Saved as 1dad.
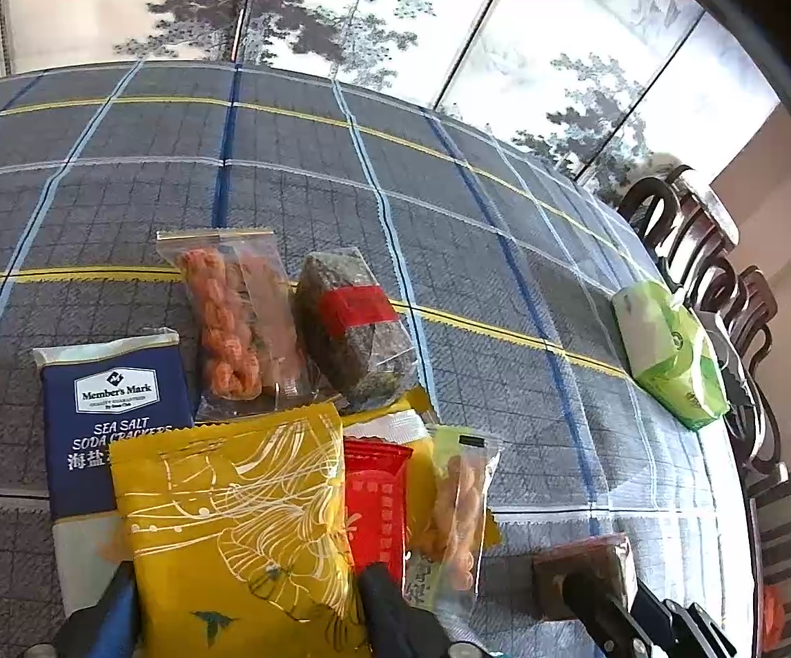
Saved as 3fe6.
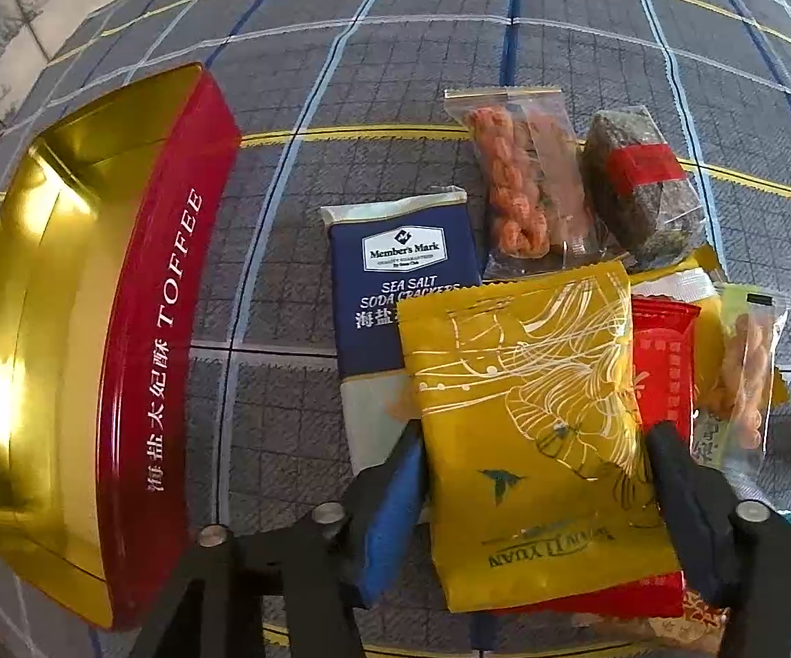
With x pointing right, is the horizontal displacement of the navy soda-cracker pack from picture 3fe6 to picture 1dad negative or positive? negative
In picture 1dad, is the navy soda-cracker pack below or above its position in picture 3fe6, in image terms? below
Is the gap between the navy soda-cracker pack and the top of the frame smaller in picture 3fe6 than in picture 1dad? yes
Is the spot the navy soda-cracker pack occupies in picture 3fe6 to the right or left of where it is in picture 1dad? right
